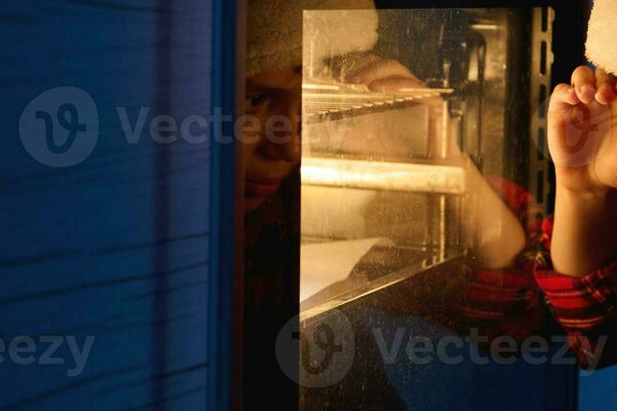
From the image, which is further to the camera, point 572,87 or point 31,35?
point 572,87

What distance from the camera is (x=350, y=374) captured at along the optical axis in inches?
32.9

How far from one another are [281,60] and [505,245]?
458 millimetres

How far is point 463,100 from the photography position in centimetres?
102

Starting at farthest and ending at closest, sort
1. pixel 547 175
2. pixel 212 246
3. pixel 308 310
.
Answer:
pixel 547 175
pixel 308 310
pixel 212 246

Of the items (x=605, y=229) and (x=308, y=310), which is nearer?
(x=308, y=310)

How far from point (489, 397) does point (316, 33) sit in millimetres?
443

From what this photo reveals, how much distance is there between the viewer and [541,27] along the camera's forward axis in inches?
42.6

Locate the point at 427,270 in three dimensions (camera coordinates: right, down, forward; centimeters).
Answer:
(10, 5, 97)

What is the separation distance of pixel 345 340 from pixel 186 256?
8.2 inches

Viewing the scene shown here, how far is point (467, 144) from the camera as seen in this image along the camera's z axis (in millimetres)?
1037

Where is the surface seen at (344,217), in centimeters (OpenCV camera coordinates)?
(3, 1, 91)

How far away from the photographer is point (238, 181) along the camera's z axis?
65 cm

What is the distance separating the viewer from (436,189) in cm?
102

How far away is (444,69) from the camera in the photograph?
0.97 meters

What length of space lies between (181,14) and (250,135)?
0.08 meters

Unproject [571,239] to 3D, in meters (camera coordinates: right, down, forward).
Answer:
(0.23, 0.03, 1.00)

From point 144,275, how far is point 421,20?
1.19 ft

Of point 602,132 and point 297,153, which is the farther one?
point 602,132

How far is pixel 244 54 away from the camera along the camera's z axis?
2.14ft

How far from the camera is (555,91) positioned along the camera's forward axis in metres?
0.96

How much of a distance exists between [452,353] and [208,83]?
1.41 ft

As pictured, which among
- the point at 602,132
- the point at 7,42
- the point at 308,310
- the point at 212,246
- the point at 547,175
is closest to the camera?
the point at 7,42
